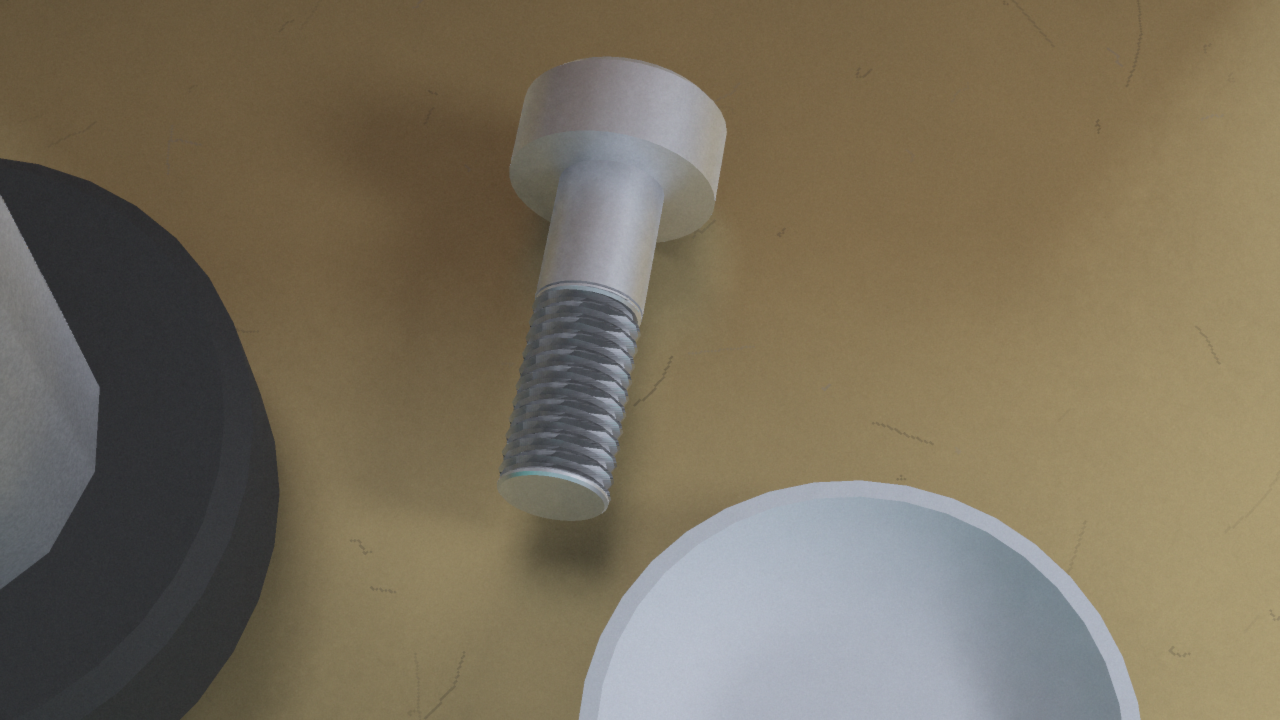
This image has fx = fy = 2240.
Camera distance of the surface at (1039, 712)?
37.2 centimeters

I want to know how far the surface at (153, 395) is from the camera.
37.2 centimeters

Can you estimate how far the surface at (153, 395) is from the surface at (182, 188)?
7.2 centimeters

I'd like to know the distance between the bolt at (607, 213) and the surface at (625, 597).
7.0 centimeters

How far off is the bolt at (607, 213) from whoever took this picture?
39.4 centimeters

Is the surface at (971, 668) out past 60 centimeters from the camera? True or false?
False

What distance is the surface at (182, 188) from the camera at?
43.2 centimeters

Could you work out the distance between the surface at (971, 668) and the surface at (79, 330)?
16.1 centimeters

